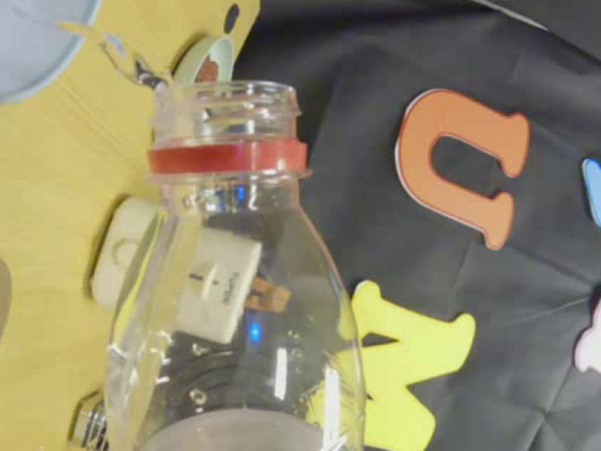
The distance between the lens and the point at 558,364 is 0.978m.
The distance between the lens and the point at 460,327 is 0.917m.
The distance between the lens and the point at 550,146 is 1.029m.
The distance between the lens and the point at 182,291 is 0.087m.
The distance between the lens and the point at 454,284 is 0.925m.
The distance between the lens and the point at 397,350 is 0.880m.
